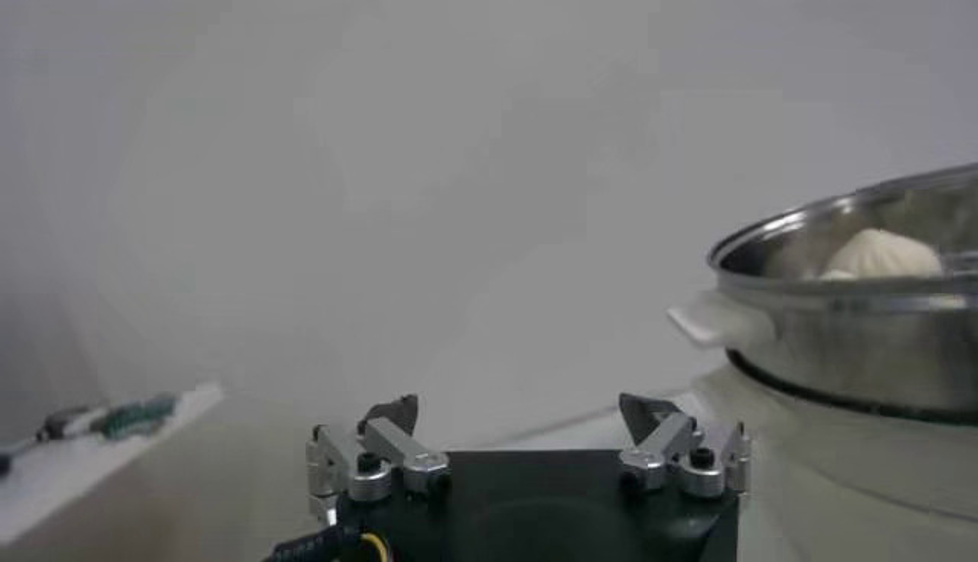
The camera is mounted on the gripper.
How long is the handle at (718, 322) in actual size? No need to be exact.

7 centimeters

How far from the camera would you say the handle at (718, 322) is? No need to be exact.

31 centimeters

